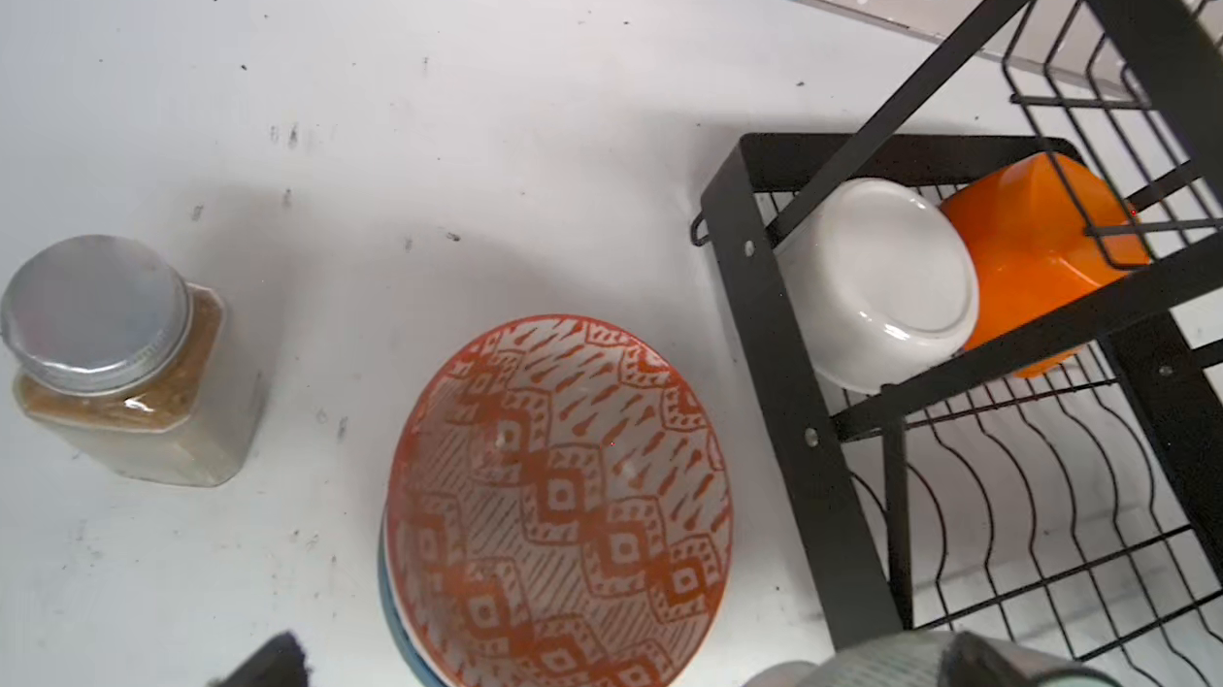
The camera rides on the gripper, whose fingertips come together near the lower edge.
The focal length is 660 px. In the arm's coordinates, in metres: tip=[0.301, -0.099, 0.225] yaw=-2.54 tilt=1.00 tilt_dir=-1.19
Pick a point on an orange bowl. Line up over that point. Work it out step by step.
Orange bowl: pixel (1014, 216)
Where the gripper would land: (492, 672)
Error right in the picture ≈ 0.273 m
Error up in the picture ≈ 0.204 m
Picture right, in the arm's axes = (cos(yaw), sin(yaw)) = (cos(-2.54), sin(-2.54)) = (-0.824, -0.566)
Picture up, in the arm's axes = (-sin(yaw), cos(yaw)) = (0.566, -0.824)
Move = error right × picture right + error up × picture up = 0.273 × (-0.824, -0.566) + 0.204 × (0.566, -0.824) = (-0.109, -0.323) m
Target = tip + move = (0.301, -0.099) + (-0.109, -0.323) = (0.192, -0.422) m
Distance to move = √((-0.109)² + (-0.323)²) = 0.341 m
Lined up before moving (within 0.02 m)? 0.341 ≥ 0.02, so no
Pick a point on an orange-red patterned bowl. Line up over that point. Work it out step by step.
Orange-red patterned bowl: pixel (561, 504)
Where the gripper would land: (492, 672)
Error right in the picture ≈ 0.028 m
Error up in the picture ≈ 0.053 m
Picture right, in the arm's axes = (cos(yaw), sin(yaw)) = (cos(-2.54), sin(-2.54)) = (-0.824, -0.566)
Picture up, in the arm's axes = (-sin(yaw), cos(yaw)) = (0.566, -0.824)
Move = error right × picture right + error up × picture up = 0.028 × (-0.824, -0.566) + 0.053 × (0.566, -0.824) = (0.007, -0.060) m
Target = tip + move = (0.301, -0.099) + (0.007, -0.060) = (0.308, -0.159) m
Distance to move = √(0.007² + (-0.060)²) = 0.060 m
Lined up before moving (within 0.02 m)? 0.060 ≥ 0.02, so no
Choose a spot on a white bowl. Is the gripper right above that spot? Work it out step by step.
White bowl: pixel (878, 265)
Where the gripper would land: (492, 672)
Error right in the picture ≈ 0.188 m
Error up in the picture ≈ 0.169 m
Picture right, in the arm's axes = (cos(yaw), sin(yaw)) = (cos(-2.54), sin(-2.54)) = (-0.824, -0.566)
Picture up, in the arm's axes = (-sin(yaw), cos(yaw)) = (0.566, -0.824)
Move = error right × picture right + error up × picture up = 0.188 × (-0.824, -0.566) + 0.169 × (0.566, -0.824) = (-0.059, -0.246) m
Target = tip + move = (0.301, -0.099) + (-0.059, -0.246) = (0.242, -0.345) m
Distance to move = √((-0.059)² + (-0.246)²) = 0.253 m
Lined up (within 0.02 m)? 0.253 ≥ 0.02, so no
